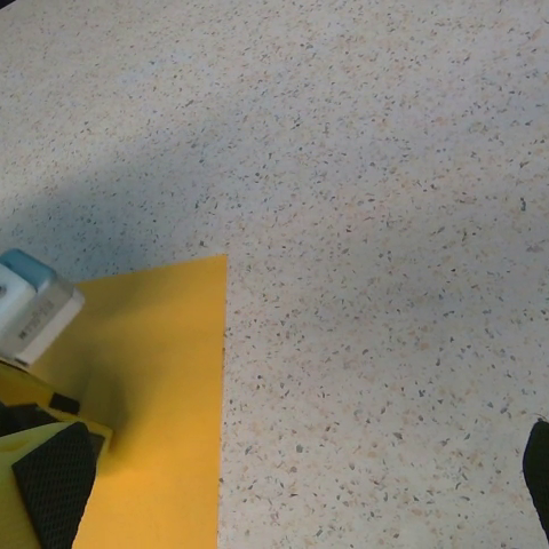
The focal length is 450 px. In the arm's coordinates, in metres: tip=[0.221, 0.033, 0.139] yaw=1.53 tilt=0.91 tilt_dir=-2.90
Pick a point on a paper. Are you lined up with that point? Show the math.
Paper: pixel (141, 355)
Going straight down, the gripper lands at: (407, 457)
Offset right in the image: about -0.159 m
Offset up in the image: about 0.063 m
Image right, in the arm's axes = (cos(yaw), sin(yaw)) = (cos(1.53), sin(1.53)) = (0.041, 0.999)
Image up, in the arm's axes = (-sin(yaw), cos(yaw)) = (-0.999, 0.041)
Move = offset right * image right + offset up * image up = -0.159 * (0.041, 0.999) + 0.063 * (-0.999, 0.041) = (-0.069, -0.156) m
Goal = tip + move = (0.221, 0.033) + (-0.069, -0.156) = (0.152, -0.123) m
Distance to move = sqrt((-0.069)^2 + (-0.156)^2) = 0.171 m
Lined up (within 0.02 m)? 0.171 >= 0.02, so no
